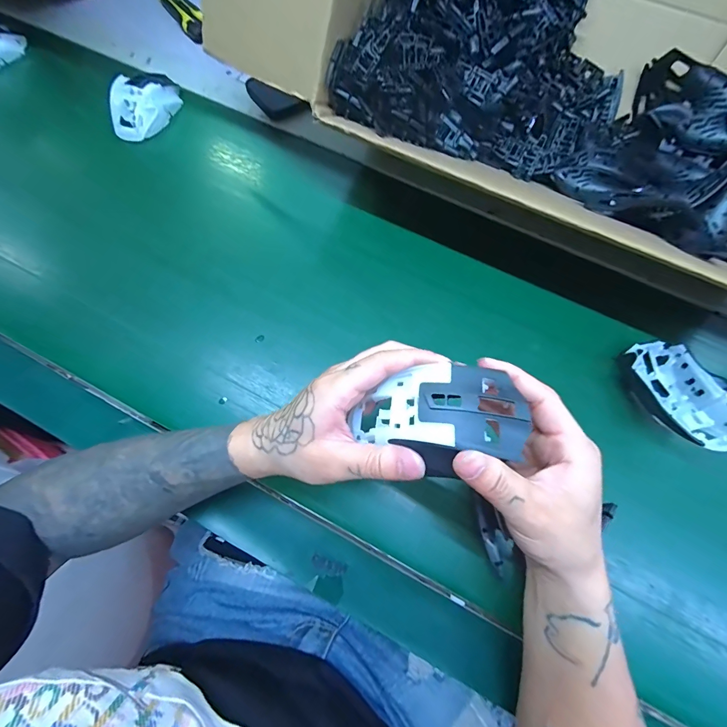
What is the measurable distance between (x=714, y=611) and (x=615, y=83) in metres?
0.526

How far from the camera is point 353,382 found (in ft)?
0.712

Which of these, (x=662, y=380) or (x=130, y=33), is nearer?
(x=662, y=380)

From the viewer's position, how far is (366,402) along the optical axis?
252 millimetres

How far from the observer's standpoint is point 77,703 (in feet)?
0.632

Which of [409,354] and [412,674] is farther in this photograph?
[412,674]

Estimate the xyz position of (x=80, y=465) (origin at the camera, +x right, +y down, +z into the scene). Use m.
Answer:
(-0.213, 0.077, 0.260)

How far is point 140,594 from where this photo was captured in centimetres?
46.7

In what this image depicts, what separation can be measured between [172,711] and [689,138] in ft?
2.085

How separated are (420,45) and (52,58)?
0.601 metres

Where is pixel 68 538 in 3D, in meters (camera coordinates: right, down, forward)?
(-0.215, 0.127, 0.252)

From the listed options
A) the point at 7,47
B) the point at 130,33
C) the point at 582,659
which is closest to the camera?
the point at 582,659

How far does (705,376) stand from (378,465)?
0.353 metres

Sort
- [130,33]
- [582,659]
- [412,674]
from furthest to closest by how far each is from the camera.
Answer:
[130,33], [412,674], [582,659]

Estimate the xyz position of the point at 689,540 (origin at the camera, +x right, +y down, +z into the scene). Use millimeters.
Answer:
(300, 162, 318)

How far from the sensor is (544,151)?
0.394 m

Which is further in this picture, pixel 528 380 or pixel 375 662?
pixel 375 662

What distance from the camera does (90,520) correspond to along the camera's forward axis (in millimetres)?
249

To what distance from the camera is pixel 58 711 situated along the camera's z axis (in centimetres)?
18.6

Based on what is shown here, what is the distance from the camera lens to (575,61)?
387 mm

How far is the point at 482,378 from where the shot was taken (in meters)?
0.219

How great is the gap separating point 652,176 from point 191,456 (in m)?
0.498

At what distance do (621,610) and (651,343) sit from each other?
254mm
